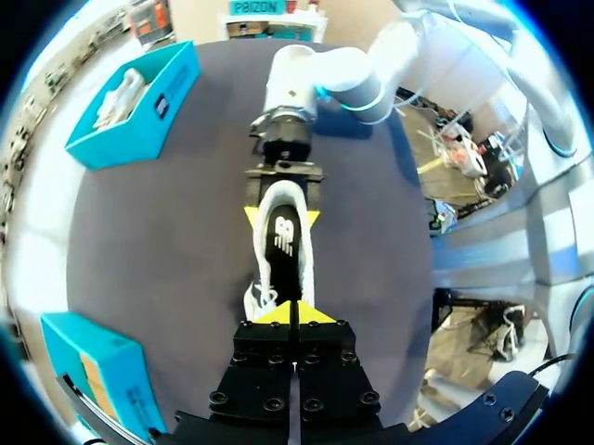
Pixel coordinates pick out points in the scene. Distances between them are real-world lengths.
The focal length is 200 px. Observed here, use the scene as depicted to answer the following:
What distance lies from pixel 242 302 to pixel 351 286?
196 mm

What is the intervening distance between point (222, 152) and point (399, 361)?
594mm

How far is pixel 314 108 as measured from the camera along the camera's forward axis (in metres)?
0.292

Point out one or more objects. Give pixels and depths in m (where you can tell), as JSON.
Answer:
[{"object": "dark insole", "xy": [284, 236], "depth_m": 0.308}, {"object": "shoe", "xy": [300, 268]}]

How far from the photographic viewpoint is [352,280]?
343 mm

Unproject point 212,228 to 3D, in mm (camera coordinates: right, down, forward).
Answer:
(-151, 3, 334)

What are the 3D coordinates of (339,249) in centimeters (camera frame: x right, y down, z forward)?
(8.0, 4.2, 35.4)

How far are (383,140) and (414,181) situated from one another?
131 mm

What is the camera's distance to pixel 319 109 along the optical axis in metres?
0.435

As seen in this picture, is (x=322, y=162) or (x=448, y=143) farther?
(x=448, y=143)

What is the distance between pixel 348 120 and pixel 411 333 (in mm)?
533

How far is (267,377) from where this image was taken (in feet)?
0.186

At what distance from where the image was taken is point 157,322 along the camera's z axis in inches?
10.78

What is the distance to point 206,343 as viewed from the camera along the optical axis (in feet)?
0.923

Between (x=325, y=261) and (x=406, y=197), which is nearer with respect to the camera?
(x=325, y=261)

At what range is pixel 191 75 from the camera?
392mm

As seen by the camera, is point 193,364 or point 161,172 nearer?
point 193,364

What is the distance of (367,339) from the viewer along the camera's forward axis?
0.317 m
